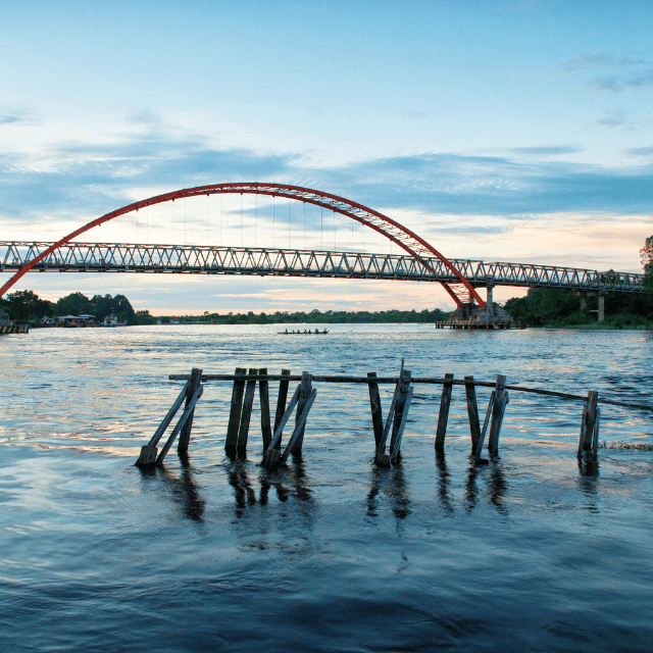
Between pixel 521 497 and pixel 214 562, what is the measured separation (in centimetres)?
528

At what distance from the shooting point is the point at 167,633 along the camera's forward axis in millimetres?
5750

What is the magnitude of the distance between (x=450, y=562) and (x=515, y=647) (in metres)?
1.83

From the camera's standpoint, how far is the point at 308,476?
11766 mm

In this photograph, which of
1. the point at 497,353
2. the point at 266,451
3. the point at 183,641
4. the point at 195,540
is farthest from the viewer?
the point at 497,353

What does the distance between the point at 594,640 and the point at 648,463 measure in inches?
321

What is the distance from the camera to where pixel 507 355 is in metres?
55.4

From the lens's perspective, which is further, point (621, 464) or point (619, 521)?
point (621, 464)

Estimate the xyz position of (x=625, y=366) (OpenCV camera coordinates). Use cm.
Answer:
(1912, 257, 4128)

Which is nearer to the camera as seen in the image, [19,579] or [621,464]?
[19,579]

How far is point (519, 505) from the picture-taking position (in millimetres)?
9797

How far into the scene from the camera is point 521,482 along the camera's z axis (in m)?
11.4

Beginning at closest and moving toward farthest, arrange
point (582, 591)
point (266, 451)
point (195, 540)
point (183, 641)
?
point (183, 641)
point (582, 591)
point (195, 540)
point (266, 451)

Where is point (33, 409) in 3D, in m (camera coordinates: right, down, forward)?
(-9.67, 2.74, 21.31)

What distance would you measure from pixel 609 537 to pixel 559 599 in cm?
219

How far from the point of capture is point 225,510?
9.48 meters

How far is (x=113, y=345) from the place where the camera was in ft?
258

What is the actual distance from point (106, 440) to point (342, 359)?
1372 inches

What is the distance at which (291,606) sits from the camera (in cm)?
631

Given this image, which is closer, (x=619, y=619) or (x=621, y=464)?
(x=619, y=619)

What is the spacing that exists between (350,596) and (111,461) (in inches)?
312

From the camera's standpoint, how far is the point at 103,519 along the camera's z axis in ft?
29.5

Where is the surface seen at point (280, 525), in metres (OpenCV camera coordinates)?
(-0.63, 2.70, 8.74)
